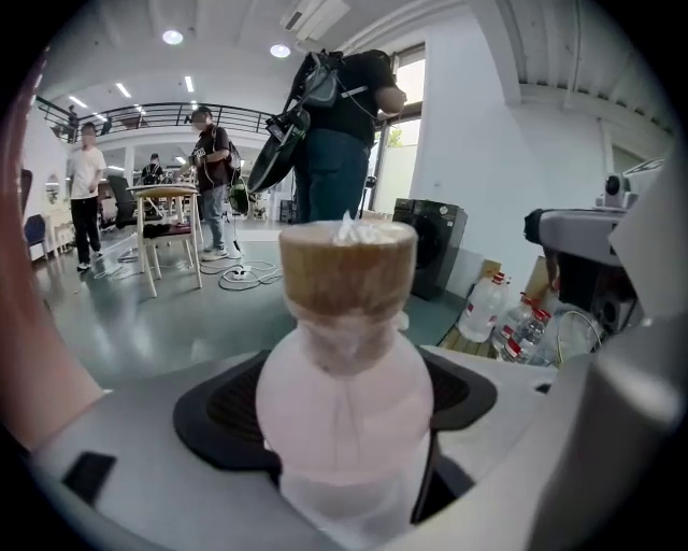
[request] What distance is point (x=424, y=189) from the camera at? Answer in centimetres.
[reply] 192.1 cm
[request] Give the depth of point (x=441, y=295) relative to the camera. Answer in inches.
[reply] 61.6 in
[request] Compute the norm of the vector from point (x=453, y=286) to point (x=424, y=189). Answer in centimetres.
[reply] 133.2 cm
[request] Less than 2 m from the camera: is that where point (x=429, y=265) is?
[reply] yes
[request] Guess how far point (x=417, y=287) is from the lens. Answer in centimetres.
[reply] 144.6 cm
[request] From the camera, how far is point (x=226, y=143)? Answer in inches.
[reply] 41.3 in
